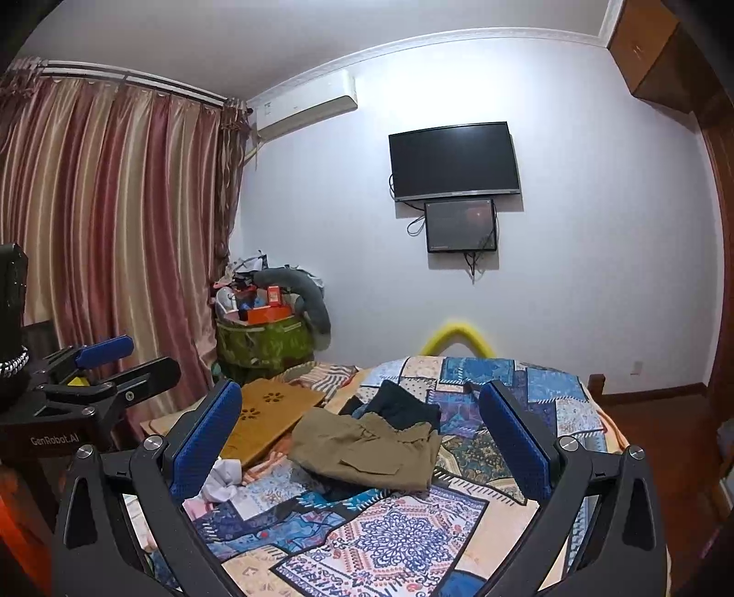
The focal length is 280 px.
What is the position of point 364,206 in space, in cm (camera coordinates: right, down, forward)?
(3.9, -62.1, 173.3)

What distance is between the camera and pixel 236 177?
2.043 meters

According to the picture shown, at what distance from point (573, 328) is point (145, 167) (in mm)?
2850

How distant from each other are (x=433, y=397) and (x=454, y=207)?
1064 mm

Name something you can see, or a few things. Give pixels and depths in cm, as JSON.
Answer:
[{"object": "wooden lap tray", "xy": [269, 418], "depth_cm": 81.9}, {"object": "patchwork bedspread", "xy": [404, 541], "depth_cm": 27.5}]

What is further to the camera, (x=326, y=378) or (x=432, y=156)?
(x=432, y=156)

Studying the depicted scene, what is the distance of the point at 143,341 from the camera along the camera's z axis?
1.309 meters

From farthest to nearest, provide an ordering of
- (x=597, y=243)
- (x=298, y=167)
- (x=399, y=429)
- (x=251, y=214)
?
(x=251, y=214) > (x=298, y=167) > (x=597, y=243) > (x=399, y=429)

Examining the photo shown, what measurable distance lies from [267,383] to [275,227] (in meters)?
1.368

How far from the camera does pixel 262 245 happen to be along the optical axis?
84.36 inches

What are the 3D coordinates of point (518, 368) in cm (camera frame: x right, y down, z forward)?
(53.3, 21.4, 82.1)

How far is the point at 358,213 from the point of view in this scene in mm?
1759

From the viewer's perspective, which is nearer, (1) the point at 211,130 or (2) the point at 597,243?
(2) the point at 597,243

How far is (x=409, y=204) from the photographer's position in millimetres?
1609

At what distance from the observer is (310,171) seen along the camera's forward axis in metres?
1.855

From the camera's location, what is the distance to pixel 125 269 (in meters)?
1.217

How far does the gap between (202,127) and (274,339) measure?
1.822m

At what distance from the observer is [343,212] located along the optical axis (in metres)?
1.804
